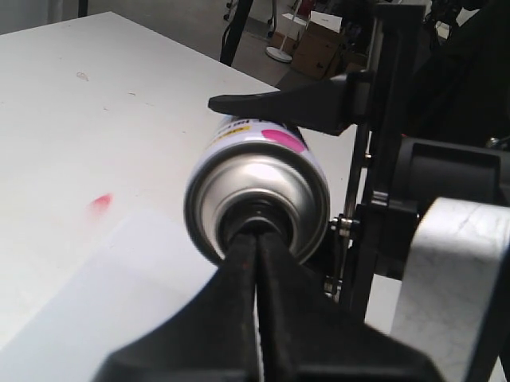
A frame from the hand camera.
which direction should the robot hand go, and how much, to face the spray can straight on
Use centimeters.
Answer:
Right by 0.0 centimeters / up by 1.8 centimeters.
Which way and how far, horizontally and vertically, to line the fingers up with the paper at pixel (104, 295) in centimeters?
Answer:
Left by 11.4 centimeters / down by 11.9 centimeters.
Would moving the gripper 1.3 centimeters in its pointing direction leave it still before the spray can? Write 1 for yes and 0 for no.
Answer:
1
